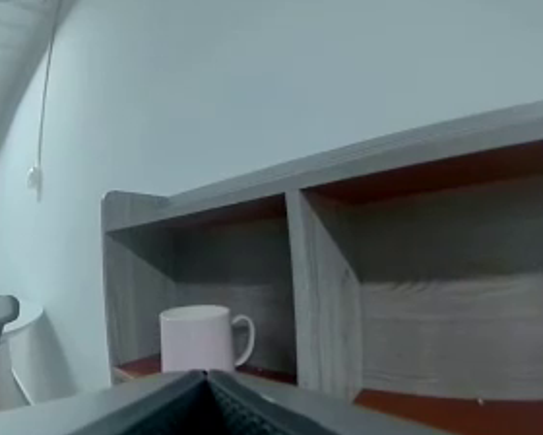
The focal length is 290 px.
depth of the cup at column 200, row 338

Maybe 11.7 in.

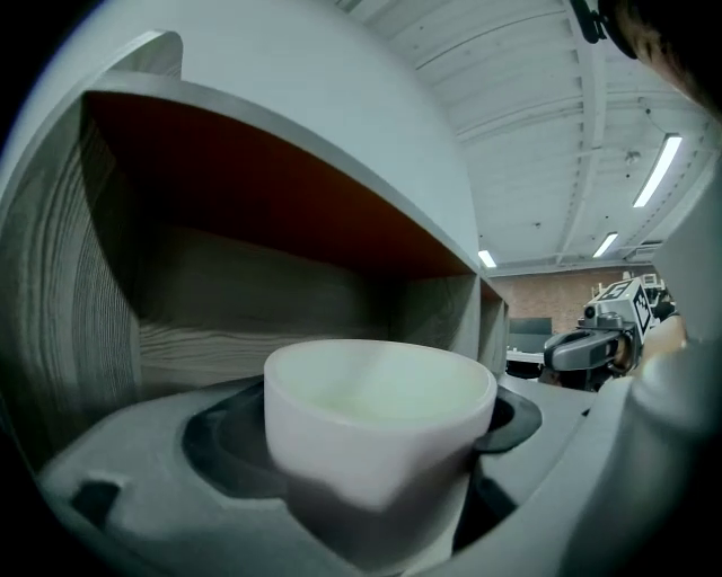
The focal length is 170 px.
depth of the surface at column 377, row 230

Maybe 4.3 in.

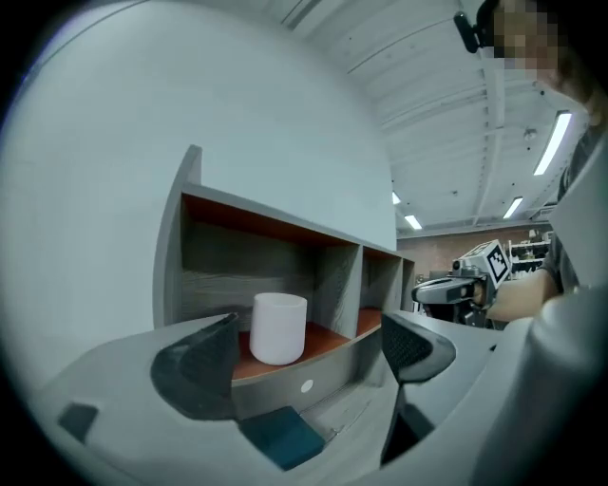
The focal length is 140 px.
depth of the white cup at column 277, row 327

Maybe 6.6 in.

